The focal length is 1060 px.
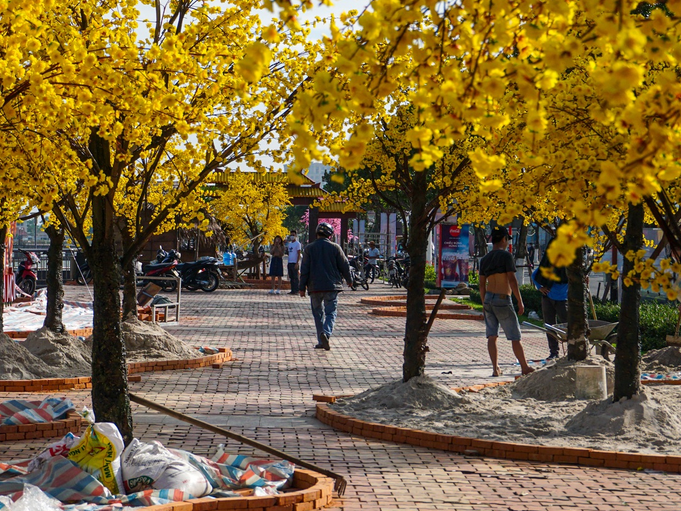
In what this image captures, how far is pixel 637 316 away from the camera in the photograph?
887cm

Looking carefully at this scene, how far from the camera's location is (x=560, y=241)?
241 cm

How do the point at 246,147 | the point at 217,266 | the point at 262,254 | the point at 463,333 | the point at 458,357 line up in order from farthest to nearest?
the point at 262,254
the point at 217,266
the point at 463,333
the point at 458,357
the point at 246,147

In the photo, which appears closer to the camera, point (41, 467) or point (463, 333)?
point (41, 467)

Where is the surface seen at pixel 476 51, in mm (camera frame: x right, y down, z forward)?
(377, -565, 2891)

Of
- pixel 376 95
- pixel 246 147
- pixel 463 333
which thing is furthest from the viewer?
pixel 463 333

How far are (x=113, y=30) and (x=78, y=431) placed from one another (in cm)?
360

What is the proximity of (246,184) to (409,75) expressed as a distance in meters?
12.6

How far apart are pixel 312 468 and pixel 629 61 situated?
14.5ft

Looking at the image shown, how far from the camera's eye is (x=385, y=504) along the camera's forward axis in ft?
21.1

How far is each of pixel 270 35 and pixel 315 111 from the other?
0.63m

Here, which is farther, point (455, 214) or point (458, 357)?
point (458, 357)

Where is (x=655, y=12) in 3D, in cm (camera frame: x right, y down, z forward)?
(80, -62, 264)

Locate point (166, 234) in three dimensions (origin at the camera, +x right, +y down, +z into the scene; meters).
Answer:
(-6.29, -0.79, 38.70)

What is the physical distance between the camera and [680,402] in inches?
376

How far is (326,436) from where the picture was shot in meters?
8.66

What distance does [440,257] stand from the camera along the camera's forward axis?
2594 cm

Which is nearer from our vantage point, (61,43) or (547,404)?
(61,43)

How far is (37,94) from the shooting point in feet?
15.5

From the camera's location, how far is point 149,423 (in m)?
9.02

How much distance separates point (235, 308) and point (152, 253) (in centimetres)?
1613

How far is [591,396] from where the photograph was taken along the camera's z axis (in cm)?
1029

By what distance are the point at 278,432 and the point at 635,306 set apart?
3.13 metres
